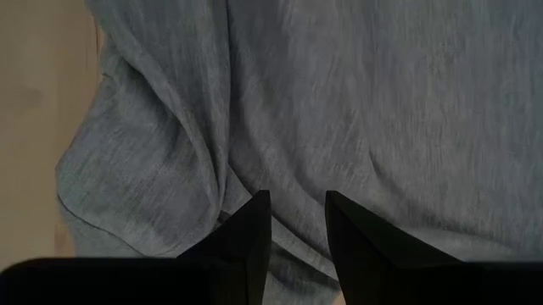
Input: Give an estimate of the distance between the spot at <517, 164> and the spot at <492, 23>. (in cm) Round it. Say it as you would aloud.
Output: eight centimetres
Input: Estimate depth: the spot at <419, 26>. (in cm) Round it. Say it as you would aloud.
Output: fourteen centimetres
Input: The spot at <492, 23> is how far from the camera? (in cm) Round it. Say it as you would aloud.
Output: fourteen centimetres
